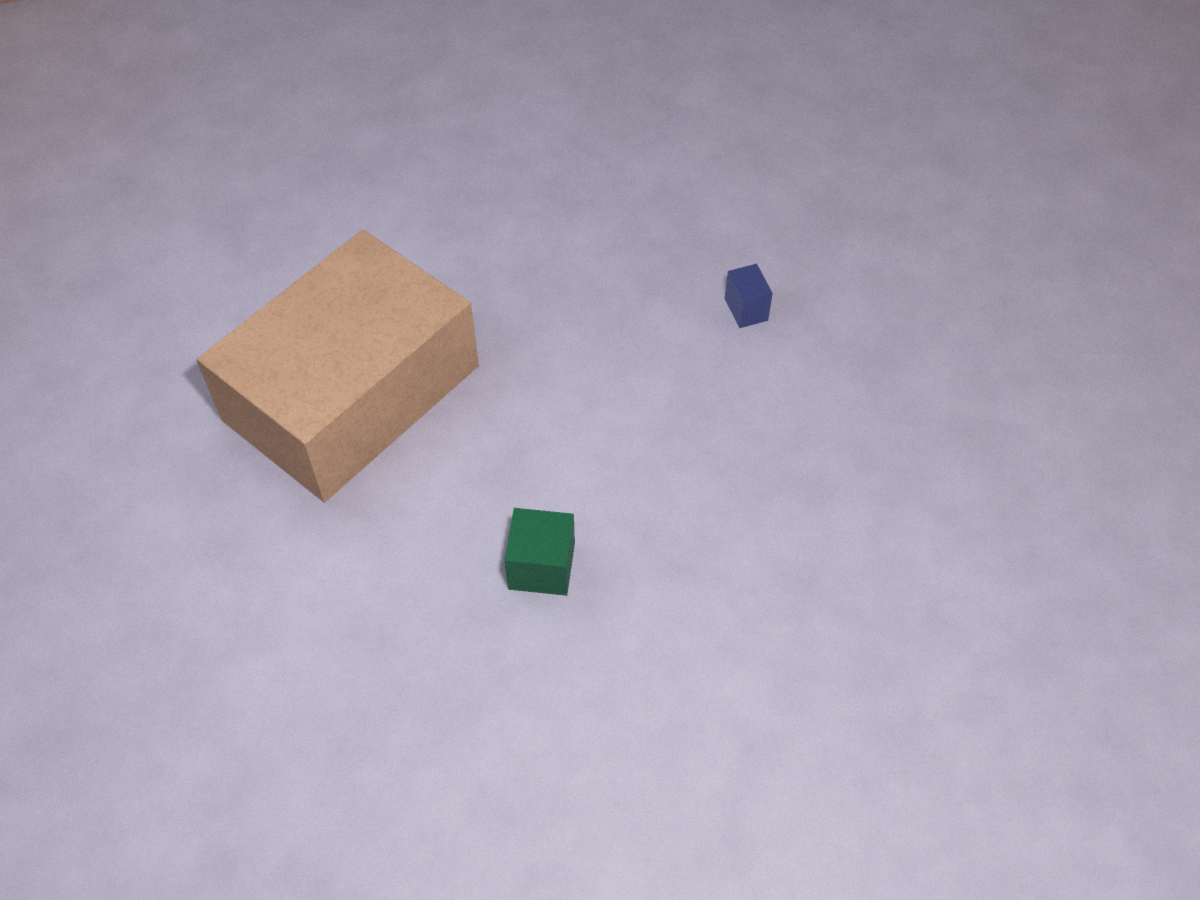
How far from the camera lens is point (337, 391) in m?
1.113

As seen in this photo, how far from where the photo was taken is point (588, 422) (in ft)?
3.972

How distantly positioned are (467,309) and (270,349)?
0.575ft

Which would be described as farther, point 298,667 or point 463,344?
point 463,344

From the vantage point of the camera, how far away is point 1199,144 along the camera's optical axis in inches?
55.68

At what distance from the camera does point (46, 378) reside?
1.238 m

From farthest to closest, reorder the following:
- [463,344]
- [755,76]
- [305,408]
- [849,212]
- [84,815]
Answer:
[755,76]
[849,212]
[463,344]
[305,408]
[84,815]

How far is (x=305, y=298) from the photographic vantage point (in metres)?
1.170

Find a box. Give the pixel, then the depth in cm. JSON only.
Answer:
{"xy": [341, 363], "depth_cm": 113.0}

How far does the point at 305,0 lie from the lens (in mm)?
1548

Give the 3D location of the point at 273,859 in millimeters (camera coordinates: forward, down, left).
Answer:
(987, 309, 246)

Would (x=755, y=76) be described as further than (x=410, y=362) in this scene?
Yes

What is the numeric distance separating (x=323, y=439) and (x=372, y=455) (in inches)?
3.34

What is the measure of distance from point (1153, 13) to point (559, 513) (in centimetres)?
98.9

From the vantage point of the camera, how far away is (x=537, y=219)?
1.352m

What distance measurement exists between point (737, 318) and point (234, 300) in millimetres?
495

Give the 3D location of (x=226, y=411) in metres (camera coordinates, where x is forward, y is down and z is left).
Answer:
(1.178, -0.035, 0.336)

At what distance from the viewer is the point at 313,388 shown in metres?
1.115
